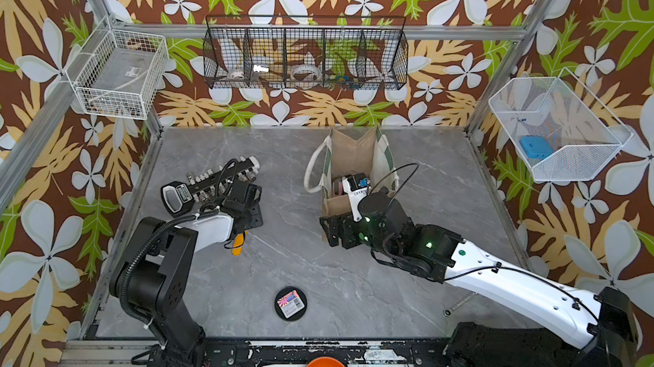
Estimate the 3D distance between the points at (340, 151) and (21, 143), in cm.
71.3
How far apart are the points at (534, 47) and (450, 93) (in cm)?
26.9
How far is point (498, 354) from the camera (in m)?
0.578
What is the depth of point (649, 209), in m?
0.616
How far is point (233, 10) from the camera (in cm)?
91.7
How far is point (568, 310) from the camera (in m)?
0.426
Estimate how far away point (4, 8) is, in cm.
60.8
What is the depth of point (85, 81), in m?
0.791
